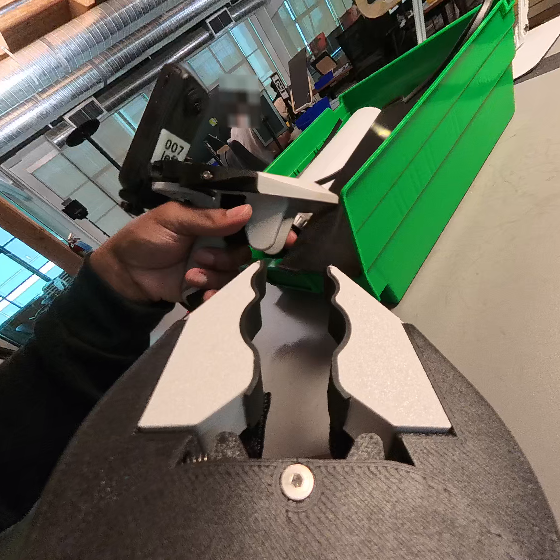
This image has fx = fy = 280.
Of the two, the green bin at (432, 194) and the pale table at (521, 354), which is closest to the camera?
The pale table
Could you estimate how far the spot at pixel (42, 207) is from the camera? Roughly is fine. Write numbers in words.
Five hundred thirty-two centimetres
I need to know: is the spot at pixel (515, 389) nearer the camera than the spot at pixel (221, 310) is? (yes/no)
No
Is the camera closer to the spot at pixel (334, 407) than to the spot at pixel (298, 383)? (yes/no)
Yes
